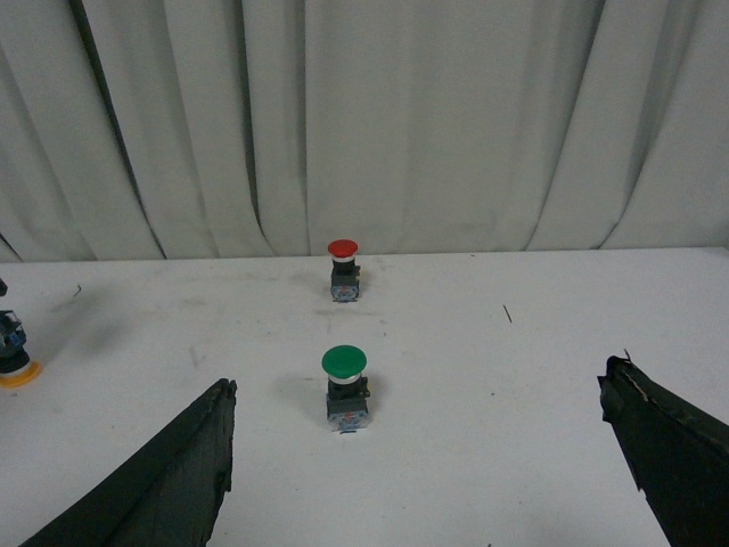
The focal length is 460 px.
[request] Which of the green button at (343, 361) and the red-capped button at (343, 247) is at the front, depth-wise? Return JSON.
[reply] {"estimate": "green button"}
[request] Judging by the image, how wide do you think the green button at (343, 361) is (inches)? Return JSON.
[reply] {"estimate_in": 1.4}
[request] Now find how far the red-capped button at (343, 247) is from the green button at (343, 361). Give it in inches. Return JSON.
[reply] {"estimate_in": 8.4}
